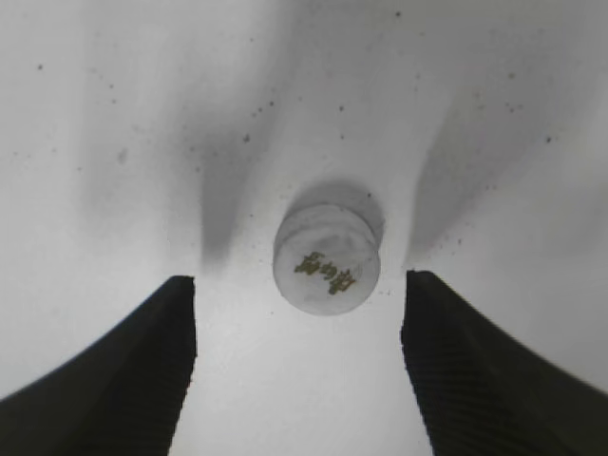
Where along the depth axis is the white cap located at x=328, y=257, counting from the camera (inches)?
Approximately 4.9 inches.
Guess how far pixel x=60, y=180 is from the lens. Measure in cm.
Approximately 12.8 centimetres.
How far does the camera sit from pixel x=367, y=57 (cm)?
Approximately 11.4 centimetres.
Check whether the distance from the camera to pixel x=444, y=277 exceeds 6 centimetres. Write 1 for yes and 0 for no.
1
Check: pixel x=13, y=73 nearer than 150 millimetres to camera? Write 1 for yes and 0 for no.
1
